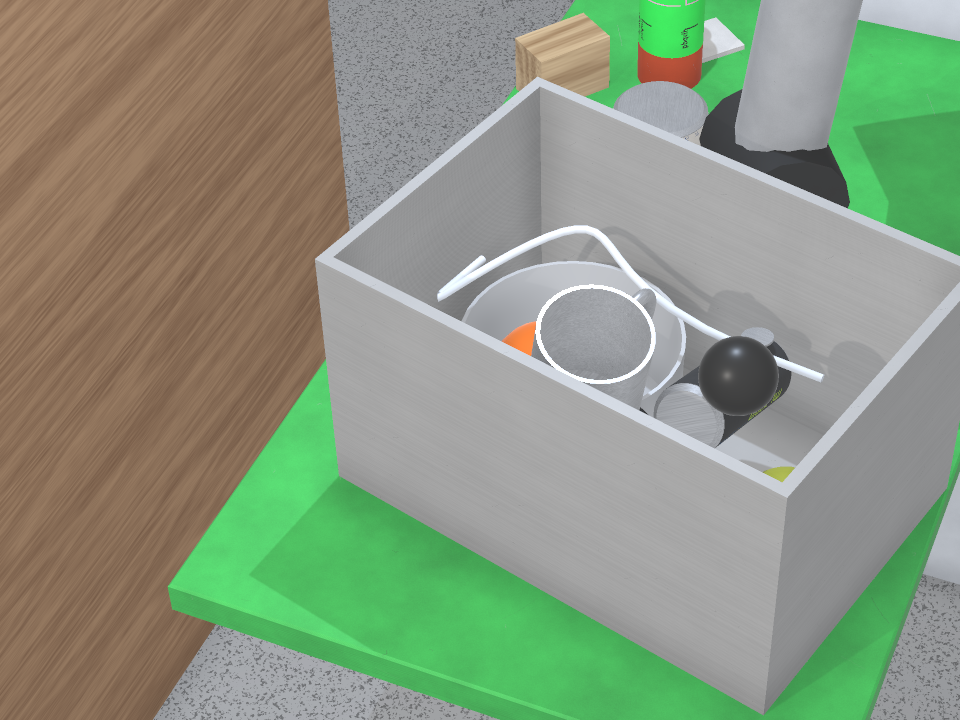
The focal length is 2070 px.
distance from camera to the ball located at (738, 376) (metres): 1.4
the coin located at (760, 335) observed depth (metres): 1.5
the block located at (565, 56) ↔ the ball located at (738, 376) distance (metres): 0.6
